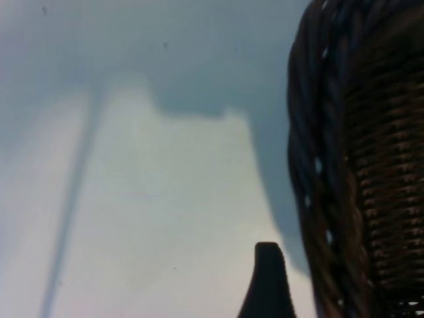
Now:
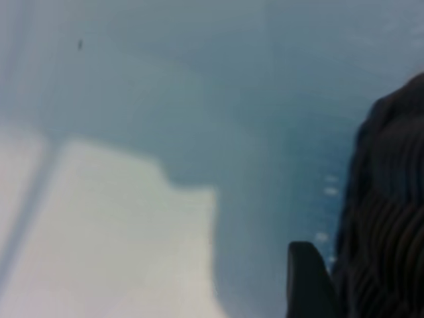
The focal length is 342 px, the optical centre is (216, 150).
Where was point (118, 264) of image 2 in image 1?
[185, 218]
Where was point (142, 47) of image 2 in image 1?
[198, 56]
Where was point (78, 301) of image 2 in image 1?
[157, 247]
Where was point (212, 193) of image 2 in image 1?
[253, 162]
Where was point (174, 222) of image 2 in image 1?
[225, 185]
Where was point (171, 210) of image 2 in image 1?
[223, 176]
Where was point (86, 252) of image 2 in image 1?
[161, 209]
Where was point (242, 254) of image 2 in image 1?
[278, 209]
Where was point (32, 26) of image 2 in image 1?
[121, 47]
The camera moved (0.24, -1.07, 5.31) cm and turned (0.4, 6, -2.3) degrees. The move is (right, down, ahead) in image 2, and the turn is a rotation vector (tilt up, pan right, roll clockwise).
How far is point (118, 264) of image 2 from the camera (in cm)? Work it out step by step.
In image 1: (185, 218)
Lens distortion: small
With the camera's turn undone = (185, 218) rotated by (-0.4, -6, 2.3) degrees = (146, 220)
Parallax in y = 220 - 264 = -44 px
Pixels from centre = 220 - 150 = 70 px
Depth = (focal length * move down - pixels from centre * move ahead) / parallax = (342 * (-1.07) - 70 * 5.31) / (-44) = (-365.94 - 371.7) / (-44) = -737.64 / (-44) = 16.8 cm
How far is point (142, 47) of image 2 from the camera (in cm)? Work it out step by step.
In image 1: (198, 56)
Lens distortion: small
With the camera's turn undone = (198, 56) rotated by (-0.4, -6, 2.3) degrees = (166, 56)
Parallax in x = 166 - 142 = 24 px
Pixels from centre = 166 - 216 = -50 px
Depth = (focal length * move right - pixels from centre * move ahead) / parallax = (342 * 0.24 - (-50) * 5.31) / 24 = (82.08 - (-265.5)) / 24 = 347.58 / 24 = 14.5 cm
